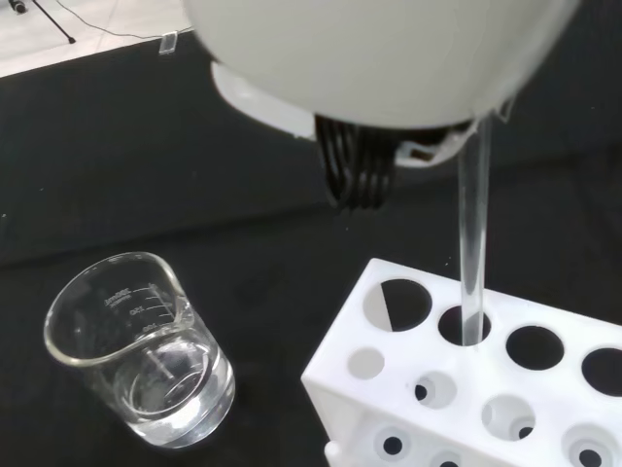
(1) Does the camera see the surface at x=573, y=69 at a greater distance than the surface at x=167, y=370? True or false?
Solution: true
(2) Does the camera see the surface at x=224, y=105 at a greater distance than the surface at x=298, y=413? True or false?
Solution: true
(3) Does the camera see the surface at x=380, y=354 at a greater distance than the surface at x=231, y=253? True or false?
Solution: false
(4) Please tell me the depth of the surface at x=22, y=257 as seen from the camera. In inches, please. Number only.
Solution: 19.4
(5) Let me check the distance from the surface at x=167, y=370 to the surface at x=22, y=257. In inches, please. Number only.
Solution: 8.2
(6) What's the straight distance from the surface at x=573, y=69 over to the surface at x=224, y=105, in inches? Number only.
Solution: 12.4
